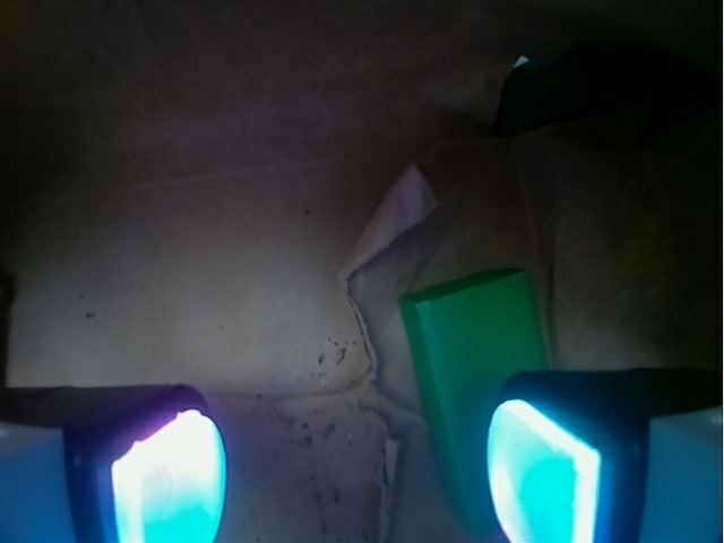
1. depth of the green block at (x=475, y=350)
The depth is 8.4 cm.
2. Estimate how far the green block at (x=475, y=350) lies from point (x=326, y=106) in the physical scene.
~7.7 cm
3. Distance, point (x=95, y=344) to point (x=91, y=215)?
roughly 3.4 cm
